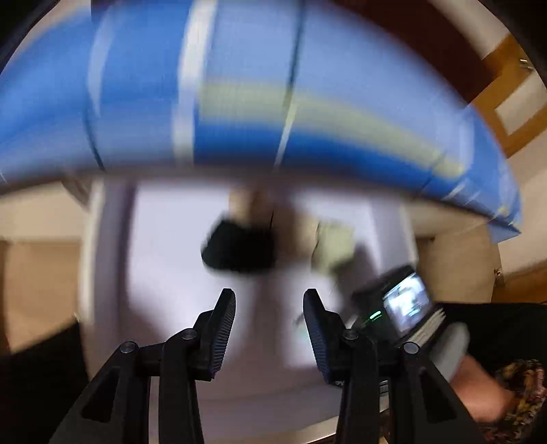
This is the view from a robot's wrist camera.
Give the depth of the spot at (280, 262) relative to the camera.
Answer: Roughly 28.6 centimetres.
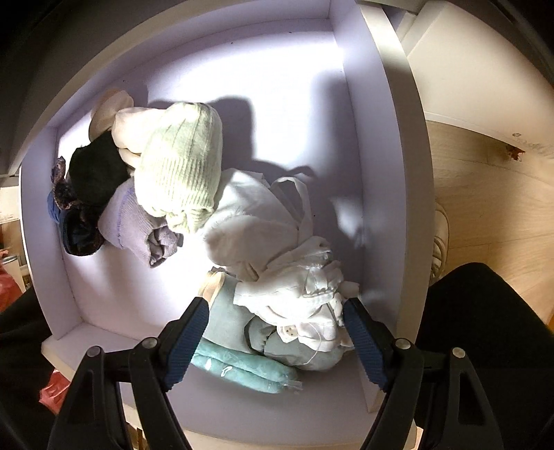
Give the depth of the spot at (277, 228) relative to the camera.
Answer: Roughly 12.4 centimetres.
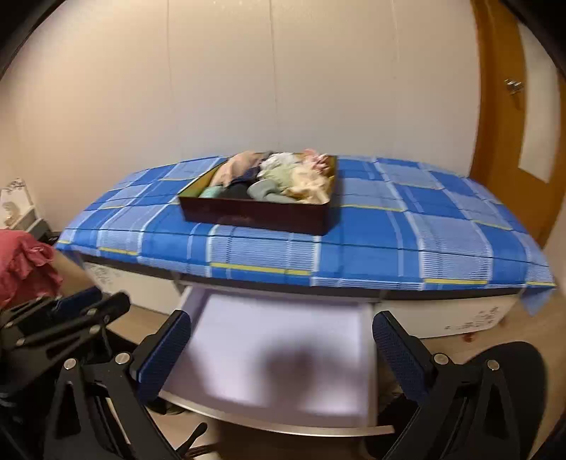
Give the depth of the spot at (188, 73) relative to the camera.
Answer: Roughly 49.9 centimetres.
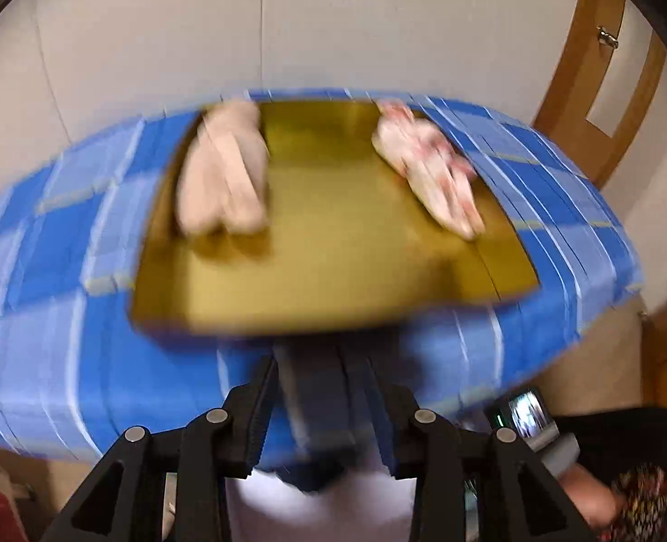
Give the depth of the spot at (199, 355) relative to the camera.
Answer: Roughly 16.0 centimetres.
